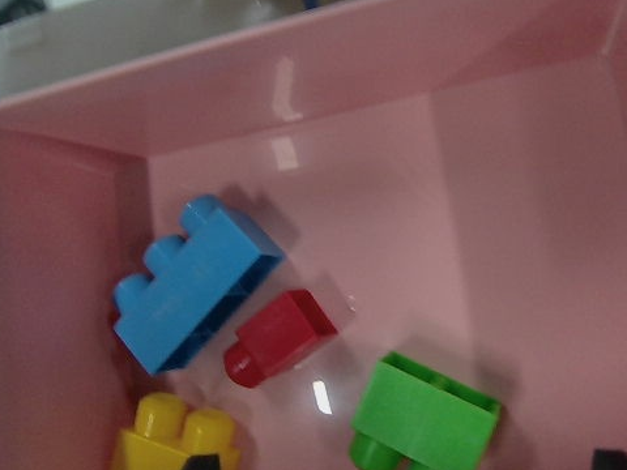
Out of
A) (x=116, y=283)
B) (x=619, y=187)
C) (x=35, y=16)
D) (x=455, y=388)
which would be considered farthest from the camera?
(x=35, y=16)

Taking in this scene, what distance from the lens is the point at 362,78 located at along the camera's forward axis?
0.994 ft

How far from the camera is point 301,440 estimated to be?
342mm

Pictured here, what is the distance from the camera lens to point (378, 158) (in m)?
0.33

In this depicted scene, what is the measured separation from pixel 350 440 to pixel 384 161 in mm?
155

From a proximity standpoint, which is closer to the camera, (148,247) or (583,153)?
(583,153)

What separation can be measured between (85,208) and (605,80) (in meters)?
0.31

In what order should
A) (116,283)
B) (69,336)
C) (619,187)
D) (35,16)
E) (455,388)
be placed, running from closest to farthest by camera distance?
(619,187) → (455,388) → (69,336) → (116,283) → (35,16)

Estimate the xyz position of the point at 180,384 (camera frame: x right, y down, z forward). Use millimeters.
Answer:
(-79, 89, 367)

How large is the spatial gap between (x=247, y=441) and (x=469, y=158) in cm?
20.3

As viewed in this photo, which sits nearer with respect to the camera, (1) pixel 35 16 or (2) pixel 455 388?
(2) pixel 455 388

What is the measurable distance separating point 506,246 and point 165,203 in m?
0.20

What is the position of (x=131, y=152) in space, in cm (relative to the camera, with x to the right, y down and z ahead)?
(-10.8, -4.9, 37.3)

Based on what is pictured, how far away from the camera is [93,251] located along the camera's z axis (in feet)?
1.26

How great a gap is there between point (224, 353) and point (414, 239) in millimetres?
127

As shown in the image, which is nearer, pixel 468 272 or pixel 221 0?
pixel 468 272

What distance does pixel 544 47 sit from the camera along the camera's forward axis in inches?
11.31

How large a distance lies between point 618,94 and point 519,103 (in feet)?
0.16

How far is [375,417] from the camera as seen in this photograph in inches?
11.80

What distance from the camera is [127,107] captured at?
0.31m

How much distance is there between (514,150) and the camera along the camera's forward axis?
0.31 m

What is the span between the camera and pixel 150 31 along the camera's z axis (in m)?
0.39

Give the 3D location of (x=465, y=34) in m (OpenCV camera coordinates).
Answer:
(0.068, -0.090, 0.270)
